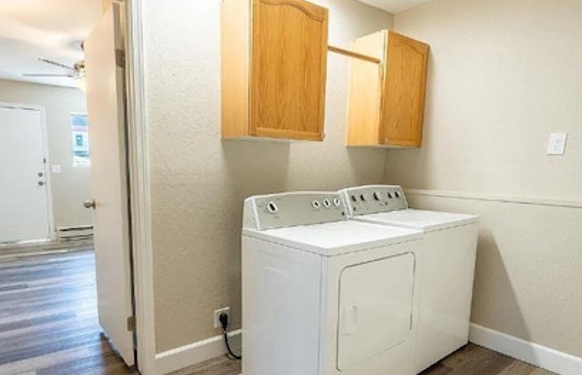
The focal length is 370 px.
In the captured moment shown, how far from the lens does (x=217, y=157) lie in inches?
81.6

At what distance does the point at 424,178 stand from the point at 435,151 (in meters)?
0.21

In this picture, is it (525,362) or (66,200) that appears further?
(66,200)

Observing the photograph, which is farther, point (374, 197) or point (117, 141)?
point (374, 197)

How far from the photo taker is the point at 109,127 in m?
2.00

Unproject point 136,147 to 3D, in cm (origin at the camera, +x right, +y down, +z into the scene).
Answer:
(-77, -19, 178)

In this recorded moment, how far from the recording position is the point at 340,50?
231 centimetres

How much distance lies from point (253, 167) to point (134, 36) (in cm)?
92

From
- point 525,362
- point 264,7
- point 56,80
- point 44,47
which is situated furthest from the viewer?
point 56,80

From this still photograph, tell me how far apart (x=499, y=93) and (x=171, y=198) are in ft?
6.80

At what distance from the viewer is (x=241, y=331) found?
6.72 ft

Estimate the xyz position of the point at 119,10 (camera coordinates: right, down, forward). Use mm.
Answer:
(-884, -894, 1880)

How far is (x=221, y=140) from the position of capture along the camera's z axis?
6.84 ft

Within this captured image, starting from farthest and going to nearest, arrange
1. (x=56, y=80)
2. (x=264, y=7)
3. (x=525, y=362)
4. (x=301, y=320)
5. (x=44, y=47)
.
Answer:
(x=56, y=80), (x=44, y=47), (x=525, y=362), (x=264, y=7), (x=301, y=320)

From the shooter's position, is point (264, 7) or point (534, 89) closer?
point (264, 7)

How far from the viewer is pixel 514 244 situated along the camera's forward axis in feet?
7.75

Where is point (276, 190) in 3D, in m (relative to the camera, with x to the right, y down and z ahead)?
(-0.11, 0.03, 2.34)

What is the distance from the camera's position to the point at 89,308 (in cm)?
277

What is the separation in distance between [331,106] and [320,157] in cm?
36

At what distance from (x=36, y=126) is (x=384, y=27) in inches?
191

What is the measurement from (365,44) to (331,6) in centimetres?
34

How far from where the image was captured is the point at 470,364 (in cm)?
224

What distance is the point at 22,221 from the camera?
16.0ft
